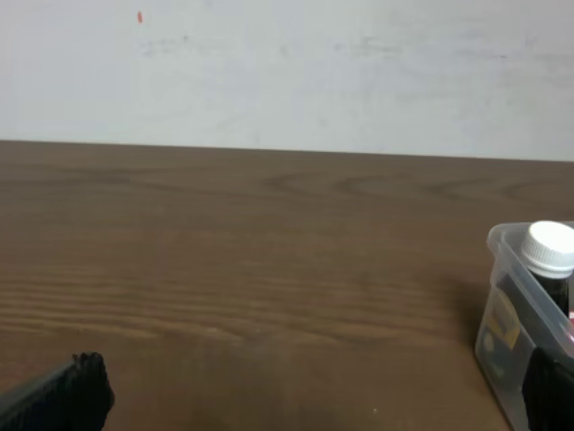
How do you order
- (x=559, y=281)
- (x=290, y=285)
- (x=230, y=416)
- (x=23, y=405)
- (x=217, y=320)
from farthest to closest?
(x=290, y=285)
(x=217, y=320)
(x=230, y=416)
(x=559, y=281)
(x=23, y=405)

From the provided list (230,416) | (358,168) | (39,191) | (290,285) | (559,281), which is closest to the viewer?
(559,281)

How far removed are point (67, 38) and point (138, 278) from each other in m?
0.35

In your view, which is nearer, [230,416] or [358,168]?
[230,416]

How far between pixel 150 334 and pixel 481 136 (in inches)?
19.69

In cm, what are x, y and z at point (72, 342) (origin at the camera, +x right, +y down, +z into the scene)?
(-15.3, 9.0, 31.9)

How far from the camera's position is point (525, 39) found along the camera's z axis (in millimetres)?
530

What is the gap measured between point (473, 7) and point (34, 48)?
540 mm

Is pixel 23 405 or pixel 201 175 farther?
pixel 201 175

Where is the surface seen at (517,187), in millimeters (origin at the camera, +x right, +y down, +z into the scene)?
(292, -35, 540)

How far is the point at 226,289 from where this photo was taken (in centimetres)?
37.0

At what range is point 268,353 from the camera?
1.028ft

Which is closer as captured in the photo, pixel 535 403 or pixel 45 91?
pixel 535 403

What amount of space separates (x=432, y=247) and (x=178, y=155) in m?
0.35

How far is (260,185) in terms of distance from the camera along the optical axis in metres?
0.53

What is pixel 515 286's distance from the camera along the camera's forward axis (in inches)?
9.57

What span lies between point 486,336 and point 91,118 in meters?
0.55

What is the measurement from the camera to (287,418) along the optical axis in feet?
0.89

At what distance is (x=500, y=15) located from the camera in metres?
0.52

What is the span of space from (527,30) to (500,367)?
44.1 cm

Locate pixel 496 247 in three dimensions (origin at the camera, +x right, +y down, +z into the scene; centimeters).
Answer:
(12.6, 1.9, 25.8)

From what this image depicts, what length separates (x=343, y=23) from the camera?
530mm

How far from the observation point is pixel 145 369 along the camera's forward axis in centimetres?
30.0
